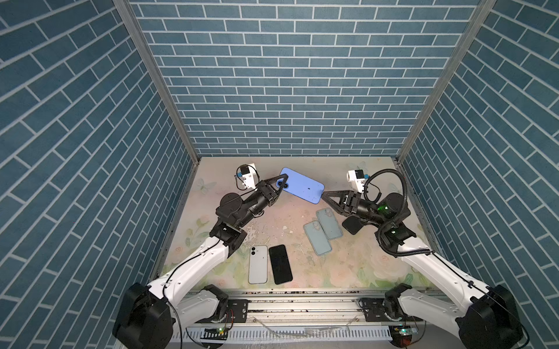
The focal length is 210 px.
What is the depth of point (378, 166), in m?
1.230
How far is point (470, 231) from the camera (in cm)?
78.9
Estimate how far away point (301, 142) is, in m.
1.189
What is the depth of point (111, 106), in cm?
68.1
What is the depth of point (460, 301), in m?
0.437
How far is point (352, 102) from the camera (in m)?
1.008
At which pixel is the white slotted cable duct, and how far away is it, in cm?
(306, 333), 71.5 cm
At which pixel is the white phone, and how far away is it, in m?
(258, 255), 0.884 m
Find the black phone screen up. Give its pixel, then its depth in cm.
(278, 255), 89.3 cm
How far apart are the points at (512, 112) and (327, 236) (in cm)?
73.4
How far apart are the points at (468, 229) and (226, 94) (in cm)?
112.5
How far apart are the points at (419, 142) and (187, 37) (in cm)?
114.3
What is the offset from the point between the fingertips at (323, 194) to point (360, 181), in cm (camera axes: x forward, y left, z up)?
1.2, -11.9, 3.9
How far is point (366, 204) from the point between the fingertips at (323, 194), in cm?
12.8
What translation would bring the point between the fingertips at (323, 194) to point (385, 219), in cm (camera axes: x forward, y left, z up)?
-8.2, -15.6, -6.0
